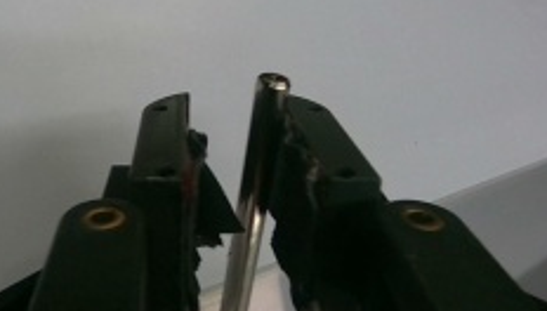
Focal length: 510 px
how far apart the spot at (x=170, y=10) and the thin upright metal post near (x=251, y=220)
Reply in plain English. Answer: Straight-line distance, the spot at (x=170, y=10) to the thin upright metal post near (x=251, y=220): 4 in.
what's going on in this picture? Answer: a black two-fingered gripper is open around a shiny metal rod, with a plain pale grey background behind it.
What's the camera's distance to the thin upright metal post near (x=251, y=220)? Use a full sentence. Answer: The distance between the camera and the thin upright metal post near (x=251, y=220) comes out to 4 in.
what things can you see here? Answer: black gripper fingers, a shiny metal rod, a pale grey surface
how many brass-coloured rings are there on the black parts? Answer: two
